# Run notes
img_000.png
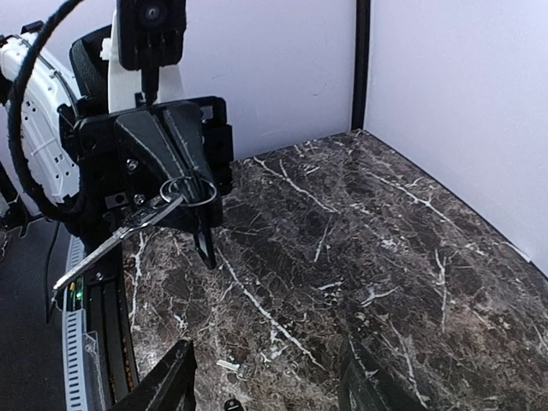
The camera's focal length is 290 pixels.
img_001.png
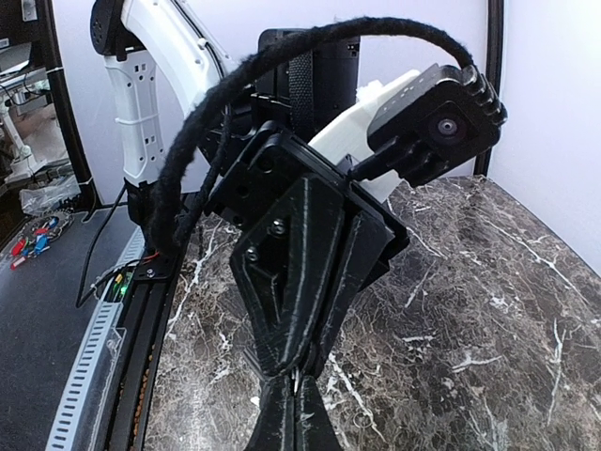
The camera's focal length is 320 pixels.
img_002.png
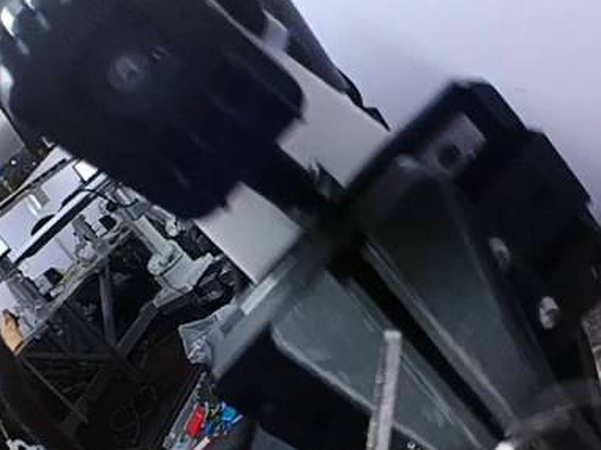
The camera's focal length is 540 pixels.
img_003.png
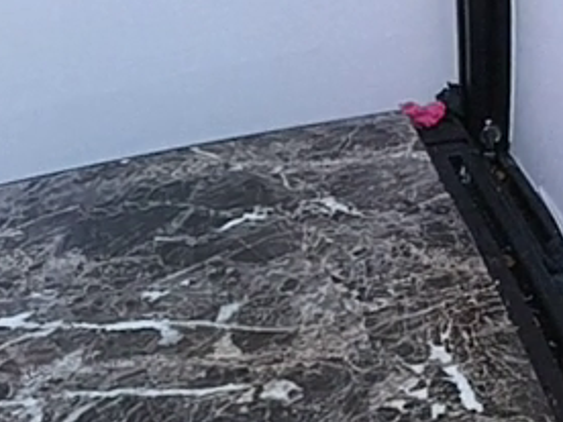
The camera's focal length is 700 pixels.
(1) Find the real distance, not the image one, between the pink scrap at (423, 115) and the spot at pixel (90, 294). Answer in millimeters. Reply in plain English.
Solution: Going straight from the pink scrap at (423, 115) to the spot at pixel (90, 294) covers 250 millimeters.
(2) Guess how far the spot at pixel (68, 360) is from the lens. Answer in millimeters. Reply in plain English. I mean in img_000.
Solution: Judging by eye, the spot at pixel (68, 360) is 343 millimeters from the camera.
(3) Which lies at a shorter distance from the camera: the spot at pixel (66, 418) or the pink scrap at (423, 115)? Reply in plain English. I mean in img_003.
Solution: Comparing how far the spot at pixel (66, 418) and the pink scrap at (423, 115) are from the camera, the nearer is the spot at pixel (66, 418).
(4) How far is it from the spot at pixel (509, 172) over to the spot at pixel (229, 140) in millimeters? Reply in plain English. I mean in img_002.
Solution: The actual distance between the spot at pixel (509, 172) and the spot at pixel (229, 140) is close to 68 millimeters.
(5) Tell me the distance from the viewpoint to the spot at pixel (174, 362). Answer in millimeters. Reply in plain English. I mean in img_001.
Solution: The estimated depth of the spot at pixel (174, 362) from the camera is 348 millimeters.
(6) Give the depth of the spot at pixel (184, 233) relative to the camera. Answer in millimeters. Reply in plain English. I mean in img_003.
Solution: Judging by eye, the spot at pixel (184, 233) is 378 millimeters from the camera.
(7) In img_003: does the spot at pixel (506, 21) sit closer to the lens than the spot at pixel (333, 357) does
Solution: No.
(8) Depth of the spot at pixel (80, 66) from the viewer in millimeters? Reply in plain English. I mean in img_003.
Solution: Relative to the camera, the spot at pixel (80, 66) sits at a depth of 454 millimeters.
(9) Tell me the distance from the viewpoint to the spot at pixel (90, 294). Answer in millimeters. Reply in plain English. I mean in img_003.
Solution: The spot at pixel (90, 294) is at a depth of 345 millimeters.
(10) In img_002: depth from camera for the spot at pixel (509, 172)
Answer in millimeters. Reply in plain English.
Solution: Judging by eye, the spot at pixel (509, 172) is 122 millimeters from the camera.
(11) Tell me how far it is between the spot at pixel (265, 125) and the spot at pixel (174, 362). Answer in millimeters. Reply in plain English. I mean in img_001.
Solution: From the spot at pixel (265, 125) to the spot at pixel (174, 362) it is 317 millimeters.
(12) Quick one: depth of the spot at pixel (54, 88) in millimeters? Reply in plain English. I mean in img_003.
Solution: The spot at pixel (54, 88) appears at a camera distance of 461 millimeters.
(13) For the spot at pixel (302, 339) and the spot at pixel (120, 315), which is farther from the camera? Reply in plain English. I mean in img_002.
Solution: Of the spot at pixel (302, 339) and the spot at pixel (120, 315), the more distant from the viewpoint is the spot at pixel (120, 315).
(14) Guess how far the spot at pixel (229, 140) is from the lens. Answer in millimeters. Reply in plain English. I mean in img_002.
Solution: The distance from the camera to the spot at pixel (229, 140) comes out to 96 millimeters.
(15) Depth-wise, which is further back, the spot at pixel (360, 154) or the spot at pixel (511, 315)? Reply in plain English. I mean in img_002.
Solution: Depth comparison of the spot at pixel (360, 154) and the spot at pixel (511, 315): the farther is the spot at pixel (360, 154).
